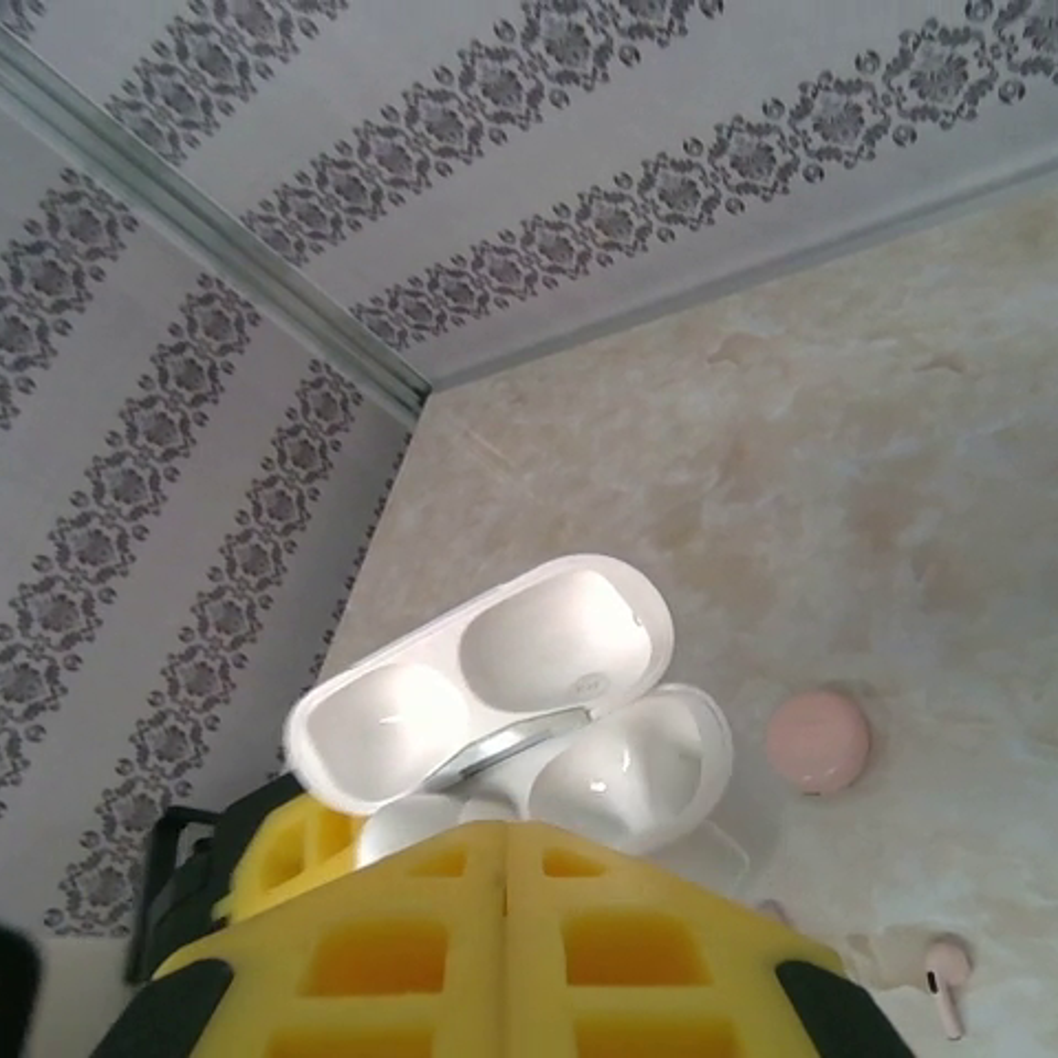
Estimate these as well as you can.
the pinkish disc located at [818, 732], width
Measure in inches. The pinkish disc located at [818, 732]: about 1.8 inches.
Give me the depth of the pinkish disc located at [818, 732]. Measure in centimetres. Its depth is about 40.4 centimetres.
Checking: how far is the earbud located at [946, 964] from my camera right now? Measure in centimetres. Estimated at 33.6 centimetres.
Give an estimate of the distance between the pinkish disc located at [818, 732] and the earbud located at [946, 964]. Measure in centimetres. roughly 10.5 centimetres
